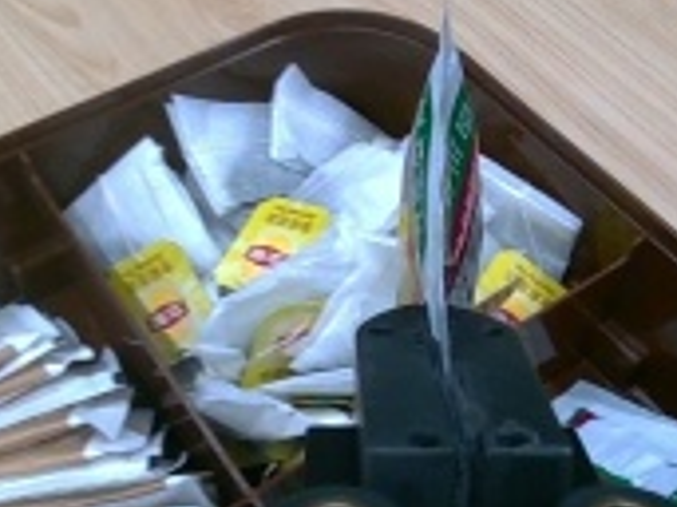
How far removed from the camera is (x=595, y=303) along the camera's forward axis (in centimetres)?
23.7

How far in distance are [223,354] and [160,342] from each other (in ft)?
0.108

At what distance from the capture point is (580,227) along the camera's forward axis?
247 millimetres

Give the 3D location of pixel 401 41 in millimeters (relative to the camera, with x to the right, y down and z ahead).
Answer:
(20, -66, 277)

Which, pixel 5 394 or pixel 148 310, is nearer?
pixel 5 394

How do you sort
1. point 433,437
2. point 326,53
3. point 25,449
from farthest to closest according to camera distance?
point 326,53 → point 25,449 → point 433,437

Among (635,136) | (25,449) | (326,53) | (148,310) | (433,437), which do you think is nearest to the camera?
(433,437)

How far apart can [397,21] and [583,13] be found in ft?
0.467

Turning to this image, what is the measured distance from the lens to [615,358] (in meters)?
0.251

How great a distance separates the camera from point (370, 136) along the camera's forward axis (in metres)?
0.290

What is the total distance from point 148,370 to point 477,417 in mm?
146

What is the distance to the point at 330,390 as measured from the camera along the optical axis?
8.40 inches

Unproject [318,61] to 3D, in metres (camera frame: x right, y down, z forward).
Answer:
(-0.006, -0.062, 0.287)

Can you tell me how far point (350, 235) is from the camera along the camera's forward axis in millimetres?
230

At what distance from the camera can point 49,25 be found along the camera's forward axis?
0.376 m

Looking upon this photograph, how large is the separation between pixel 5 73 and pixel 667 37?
0.276 m

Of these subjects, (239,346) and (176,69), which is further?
(176,69)

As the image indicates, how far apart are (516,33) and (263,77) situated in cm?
14.2

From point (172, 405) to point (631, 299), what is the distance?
0.130 m

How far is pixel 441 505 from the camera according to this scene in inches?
3.10

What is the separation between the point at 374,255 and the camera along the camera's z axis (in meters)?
0.227

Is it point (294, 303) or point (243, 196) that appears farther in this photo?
point (243, 196)

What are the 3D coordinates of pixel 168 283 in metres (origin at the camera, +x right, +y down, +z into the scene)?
(-0.048, 0.009, 0.244)
